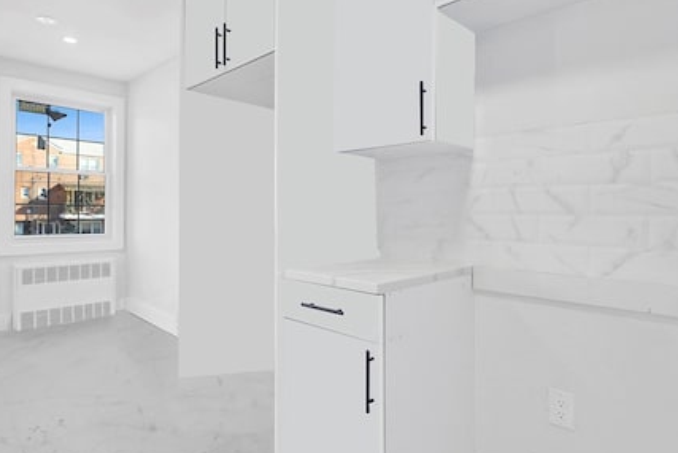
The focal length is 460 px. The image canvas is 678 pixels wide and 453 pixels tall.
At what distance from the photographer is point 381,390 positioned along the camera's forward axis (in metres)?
1.39

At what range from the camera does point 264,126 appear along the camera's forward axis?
2885 mm

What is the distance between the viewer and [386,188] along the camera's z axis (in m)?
2.15

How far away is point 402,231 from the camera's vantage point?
2.11 meters

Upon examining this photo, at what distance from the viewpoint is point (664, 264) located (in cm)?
152

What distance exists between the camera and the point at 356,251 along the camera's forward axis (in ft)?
6.98

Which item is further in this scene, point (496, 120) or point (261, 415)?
point (261, 415)

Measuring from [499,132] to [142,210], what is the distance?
3759 mm

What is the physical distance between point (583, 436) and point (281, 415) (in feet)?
3.33

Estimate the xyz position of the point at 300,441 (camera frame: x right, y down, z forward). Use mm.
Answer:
(-142, 746, 1627)

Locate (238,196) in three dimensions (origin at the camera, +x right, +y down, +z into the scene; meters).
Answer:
(-0.65, -0.20, 2.87)

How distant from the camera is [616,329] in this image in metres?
1.60

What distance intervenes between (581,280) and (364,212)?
2.92ft

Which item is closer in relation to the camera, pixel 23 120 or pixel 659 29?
pixel 659 29

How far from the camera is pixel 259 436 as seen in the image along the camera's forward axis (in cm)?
224

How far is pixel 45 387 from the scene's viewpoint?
2.68 meters

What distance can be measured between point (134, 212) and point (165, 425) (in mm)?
2924

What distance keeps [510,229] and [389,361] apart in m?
0.74

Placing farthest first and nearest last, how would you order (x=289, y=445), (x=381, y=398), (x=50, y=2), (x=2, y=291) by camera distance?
(x=2, y=291) > (x=50, y=2) > (x=289, y=445) > (x=381, y=398)

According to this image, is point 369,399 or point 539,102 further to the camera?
point 539,102

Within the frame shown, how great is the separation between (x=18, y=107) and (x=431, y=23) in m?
4.29

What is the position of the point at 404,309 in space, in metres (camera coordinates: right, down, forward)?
(0.19, 0.25, 1.46)

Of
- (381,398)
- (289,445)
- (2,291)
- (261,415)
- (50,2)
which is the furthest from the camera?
(2,291)
